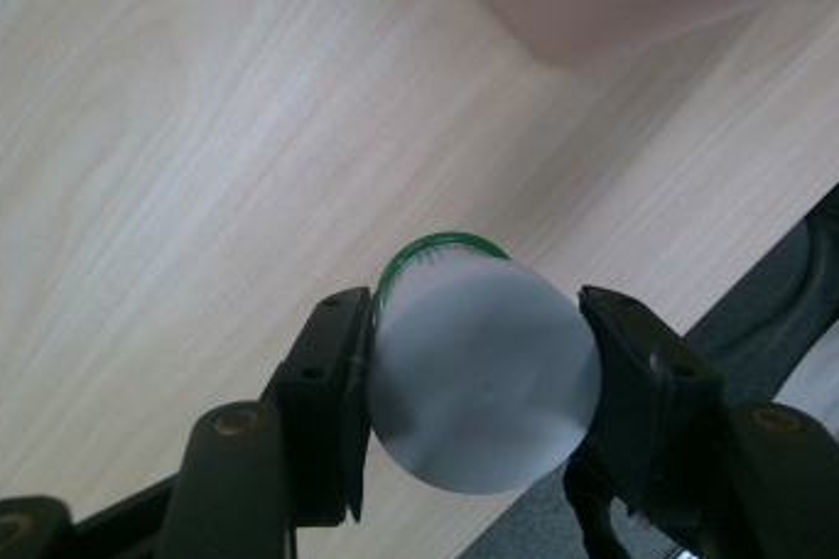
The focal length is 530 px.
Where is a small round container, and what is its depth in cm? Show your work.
Position in the image: (484, 386)
Endpoints: (373, 354), (600, 377)
Size in pixels = √((600 - 373)² + (377 - 354)²) = 228 px
Real size ≈ 3.8 cm
Distance from the camera = focal length · real size / size in pixels = 530 · 3.8 / 228 = 8.8 cm
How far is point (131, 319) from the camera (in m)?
0.226
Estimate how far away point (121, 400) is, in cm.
23.5
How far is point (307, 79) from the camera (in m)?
0.209
